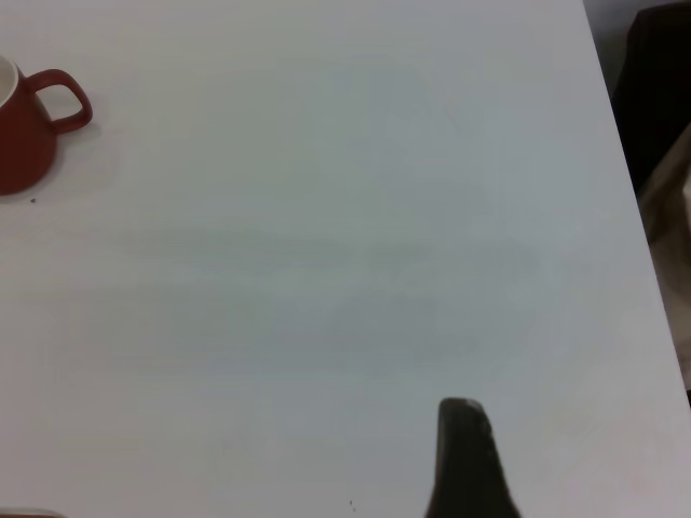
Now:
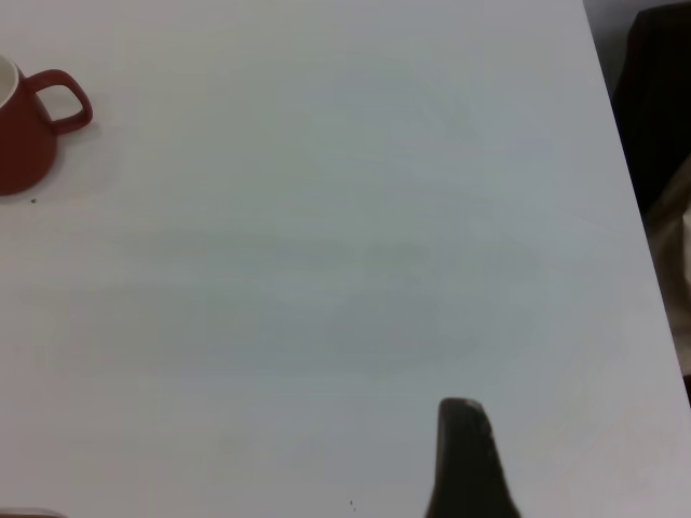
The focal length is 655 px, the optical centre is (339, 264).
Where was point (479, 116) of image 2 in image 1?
[479, 115]
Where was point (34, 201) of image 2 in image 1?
[33, 200]
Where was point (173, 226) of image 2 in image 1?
[172, 225]
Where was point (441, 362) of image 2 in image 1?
[440, 362]
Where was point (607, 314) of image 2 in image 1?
[606, 314]
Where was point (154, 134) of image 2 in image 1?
[154, 134]
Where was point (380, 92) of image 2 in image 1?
[380, 92]
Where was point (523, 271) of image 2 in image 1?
[522, 271]
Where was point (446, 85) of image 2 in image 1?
[446, 85]
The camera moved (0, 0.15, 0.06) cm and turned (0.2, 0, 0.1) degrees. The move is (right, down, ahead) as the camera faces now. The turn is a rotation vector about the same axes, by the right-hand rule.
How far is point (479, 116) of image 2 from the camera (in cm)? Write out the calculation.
Same point in image 1: (479, 115)
Lens distortion: small
Corrected for the turn = (479, 115) rotated by (-0.2, 0, -0.1) degrees = (479, 117)
Disparity in y = 117 − 116 = 1 px, too small to triangulate
Depth by eye ≈ 61.4 cm
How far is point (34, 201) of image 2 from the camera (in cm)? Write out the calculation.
Same point in image 1: (33, 200)
Lens distortion: small
Corrected for the turn = (33, 200) rotated by (-0.2, 0, -0.1) degrees = (33, 203)
Disparity in y = 203 − 201 = 2 px, too small to triangulate
Depth by eye ≈ 54.4 cm
